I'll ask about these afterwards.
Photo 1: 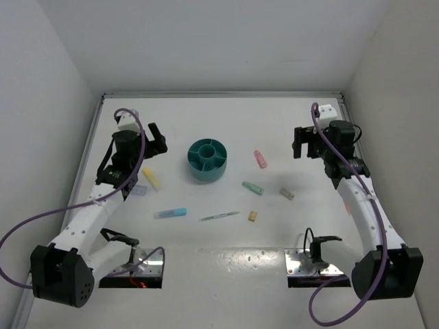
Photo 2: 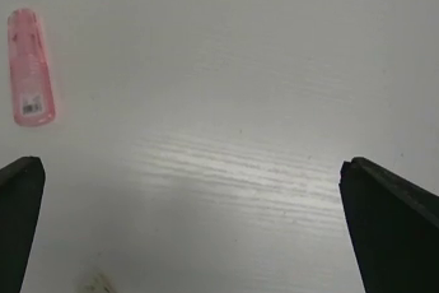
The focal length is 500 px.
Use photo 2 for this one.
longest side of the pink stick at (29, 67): 8.7 centimeters.
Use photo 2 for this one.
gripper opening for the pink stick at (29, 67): 2.7 centimeters.
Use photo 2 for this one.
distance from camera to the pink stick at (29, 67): 34.9 centimeters.
